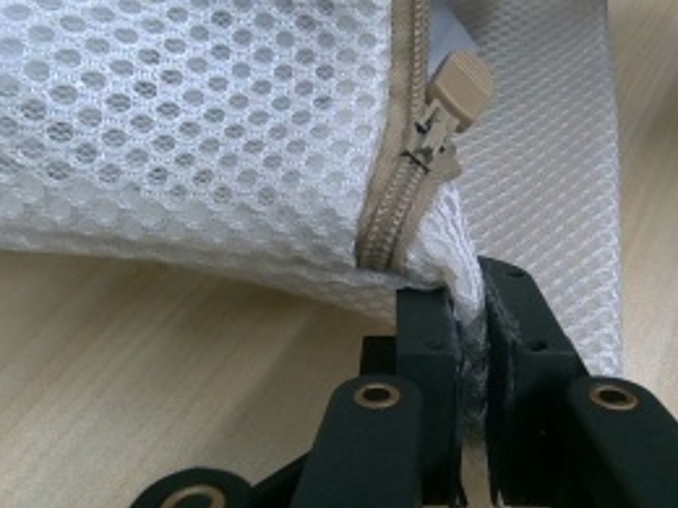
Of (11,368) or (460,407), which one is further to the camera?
(11,368)

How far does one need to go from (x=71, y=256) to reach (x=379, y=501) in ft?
0.35

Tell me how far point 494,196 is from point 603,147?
0.143 ft

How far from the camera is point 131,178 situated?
4.03 inches

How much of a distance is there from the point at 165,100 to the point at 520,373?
0.244ft

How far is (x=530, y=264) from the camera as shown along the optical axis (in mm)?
127

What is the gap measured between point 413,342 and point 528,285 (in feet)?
0.09

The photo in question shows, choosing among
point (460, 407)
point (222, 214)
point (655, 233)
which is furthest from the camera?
point (655, 233)

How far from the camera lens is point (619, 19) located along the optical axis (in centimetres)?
20.6

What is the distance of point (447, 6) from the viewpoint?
0.18 meters

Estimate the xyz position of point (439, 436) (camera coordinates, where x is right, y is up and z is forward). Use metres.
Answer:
(0.013, -0.024, 0.074)

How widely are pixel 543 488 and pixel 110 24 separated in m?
0.10

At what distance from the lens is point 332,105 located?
0.301ft

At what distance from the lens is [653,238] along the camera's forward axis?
155 millimetres

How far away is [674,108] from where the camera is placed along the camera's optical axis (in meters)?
0.18

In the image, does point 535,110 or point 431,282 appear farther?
point 535,110

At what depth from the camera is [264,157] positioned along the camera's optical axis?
0.340 feet

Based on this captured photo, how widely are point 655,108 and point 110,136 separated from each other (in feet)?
0.56

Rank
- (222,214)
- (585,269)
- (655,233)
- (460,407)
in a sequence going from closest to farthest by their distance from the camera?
1. (460,407)
2. (222,214)
3. (585,269)
4. (655,233)

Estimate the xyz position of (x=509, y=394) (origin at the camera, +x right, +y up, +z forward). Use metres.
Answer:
(0.023, -0.019, 0.074)

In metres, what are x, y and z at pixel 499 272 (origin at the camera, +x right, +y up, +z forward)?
(0.028, -0.003, 0.096)

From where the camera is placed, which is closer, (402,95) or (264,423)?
(402,95)

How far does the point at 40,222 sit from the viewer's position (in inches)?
4.23
